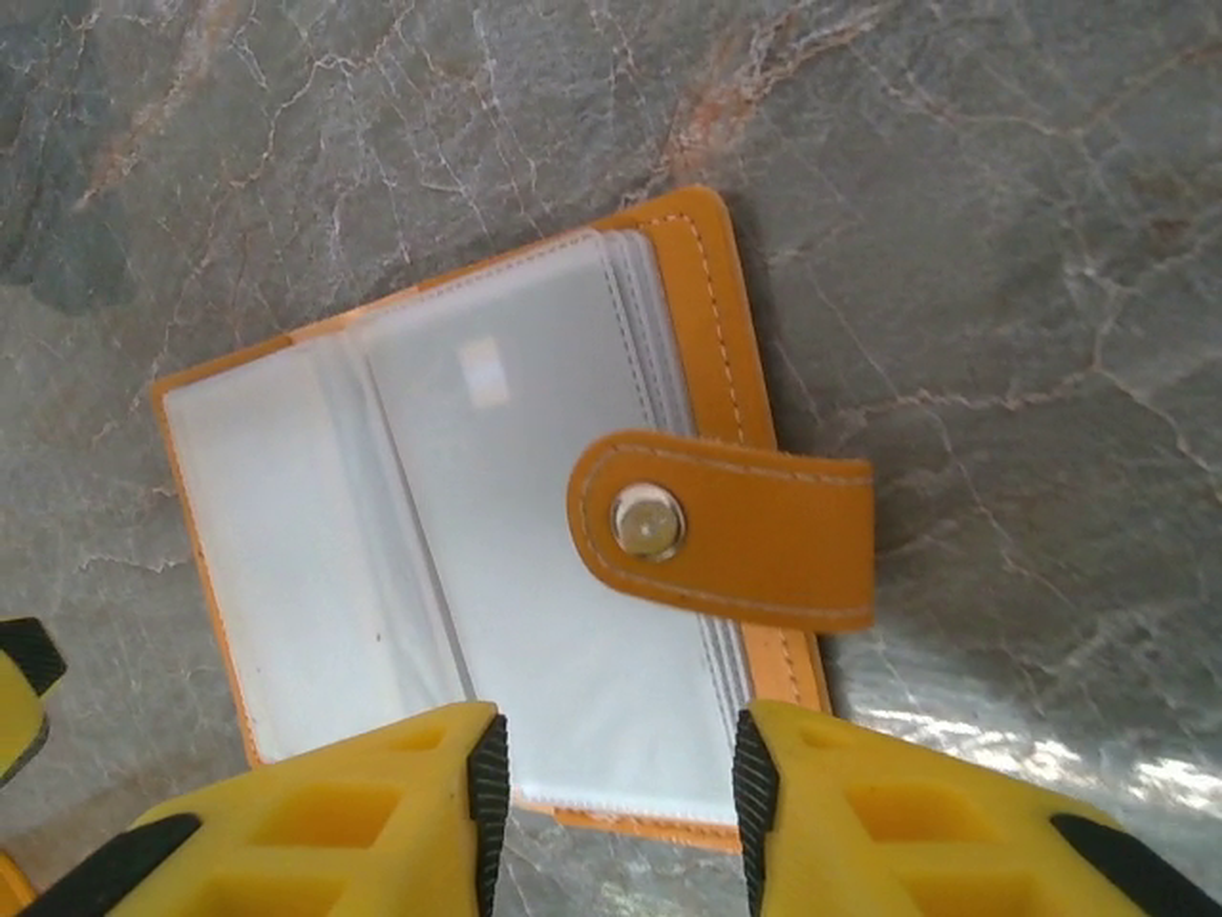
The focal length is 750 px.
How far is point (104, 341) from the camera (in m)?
0.21
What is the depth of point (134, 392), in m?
0.20
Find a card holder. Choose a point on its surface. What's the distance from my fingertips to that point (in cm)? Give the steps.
Where the fingertips would meet: at (621, 733), depth ≈ 9.3 cm
Card holder: at (384, 463), depth ≈ 14.1 cm
Ahead = object depth − fingertip depth = 14.1 − 9.3 = 4.8 cm
Right of the fingertips ≈ -4.5 cm
Down from the fingertips ≈ -3.3 cm
Total distance = √(ahead² + right² + down²) = √(4.8² + (-4.5)² + (-3.3)²) = 7.4 cm
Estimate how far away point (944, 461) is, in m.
0.10
